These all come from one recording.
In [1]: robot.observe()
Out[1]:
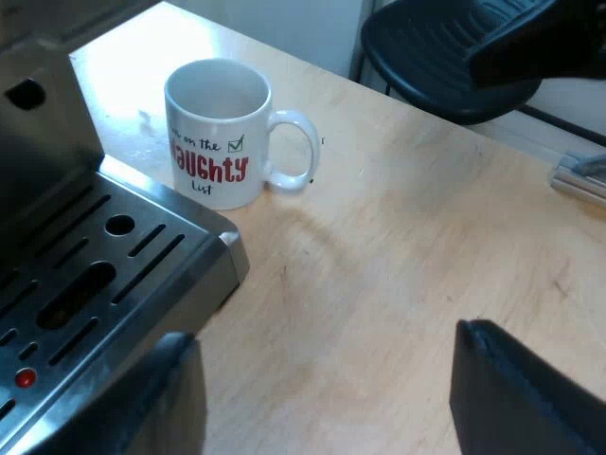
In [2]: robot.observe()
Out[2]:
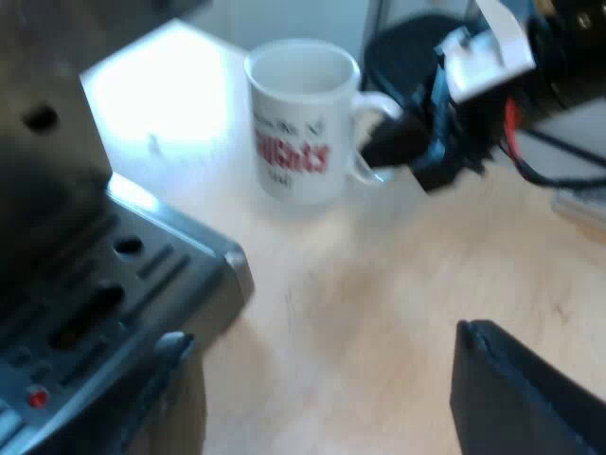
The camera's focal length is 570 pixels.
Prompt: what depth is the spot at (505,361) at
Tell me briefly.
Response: The camera depth at the spot at (505,361) is 3.8 inches.

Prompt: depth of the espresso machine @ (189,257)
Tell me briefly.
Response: The espresso machine @ (189,257) is at a depth of 15.5 inches.

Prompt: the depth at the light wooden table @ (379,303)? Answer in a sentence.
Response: Along the camera's viewing axis, the light wooden table @ (379,303) is 18.0 inches out.

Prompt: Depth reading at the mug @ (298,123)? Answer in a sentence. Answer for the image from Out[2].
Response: From where the picture was taken, the mug @ (298,123) is about 15.7 inches away.

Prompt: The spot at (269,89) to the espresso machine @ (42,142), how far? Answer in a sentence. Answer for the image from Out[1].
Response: The vector from the spot at (269,89) to the espresso machine @ (42,142) has a length of 6.5 inches.

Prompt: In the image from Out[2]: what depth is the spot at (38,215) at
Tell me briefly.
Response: The camera depth at the spot at (38,215) is 15.2 inches.

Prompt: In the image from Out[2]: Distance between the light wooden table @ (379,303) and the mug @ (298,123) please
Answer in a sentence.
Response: The real-world distance between the light wooden table @ (379,303) and the mug @ (298,123) is approximately 6.2 inches.

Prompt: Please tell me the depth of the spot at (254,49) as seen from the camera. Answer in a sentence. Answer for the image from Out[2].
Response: The spot at (254,49) has a depth from the camera of 57.6 inches.

